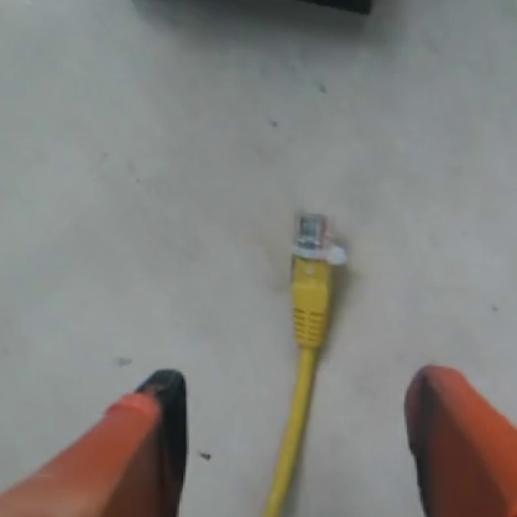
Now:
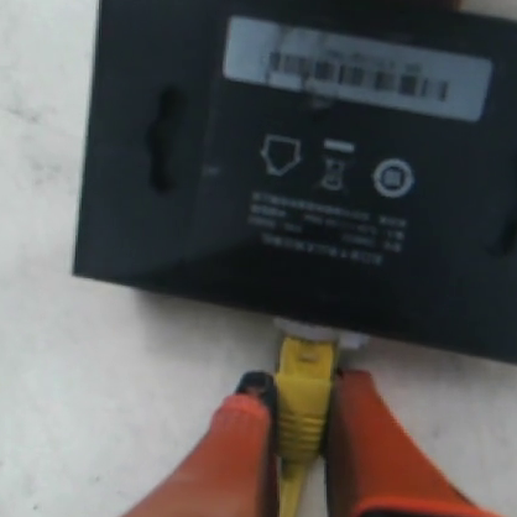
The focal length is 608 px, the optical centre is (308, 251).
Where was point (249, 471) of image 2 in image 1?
on the gripper
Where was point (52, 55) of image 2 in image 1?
out of view
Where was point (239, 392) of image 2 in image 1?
on the gripper
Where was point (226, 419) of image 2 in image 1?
on the gripper
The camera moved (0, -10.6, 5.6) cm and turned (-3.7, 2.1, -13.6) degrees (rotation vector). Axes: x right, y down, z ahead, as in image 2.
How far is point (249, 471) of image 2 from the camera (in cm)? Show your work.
Match in image 1: it moves with the camera, so can't triangulate
Depth ≈ 8.0 cm
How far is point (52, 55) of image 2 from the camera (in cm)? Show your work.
Match in image 1: out of view, so can't triangulate
Depth ≈ 12.4 cm
